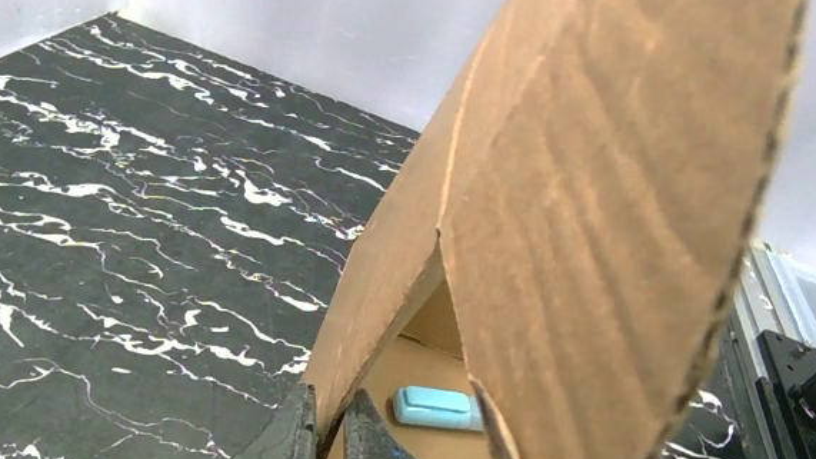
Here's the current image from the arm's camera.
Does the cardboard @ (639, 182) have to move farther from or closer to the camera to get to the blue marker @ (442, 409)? Farther.
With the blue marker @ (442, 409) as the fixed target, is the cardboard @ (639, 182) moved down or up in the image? Down.
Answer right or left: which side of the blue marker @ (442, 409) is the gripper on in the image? Left.
